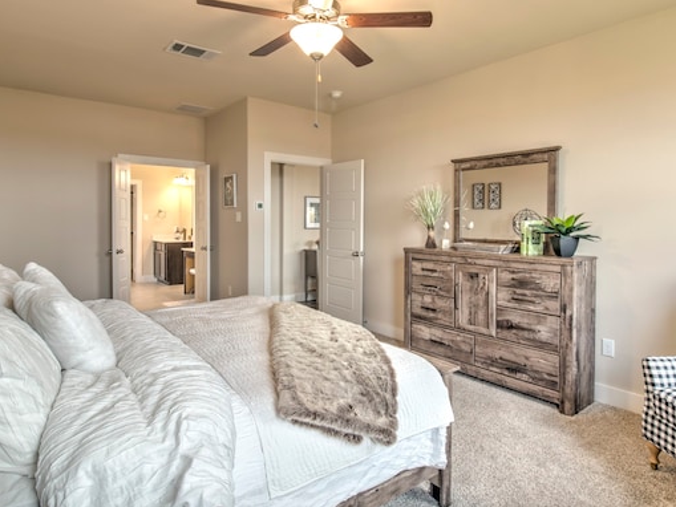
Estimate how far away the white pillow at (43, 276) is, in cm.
227.7
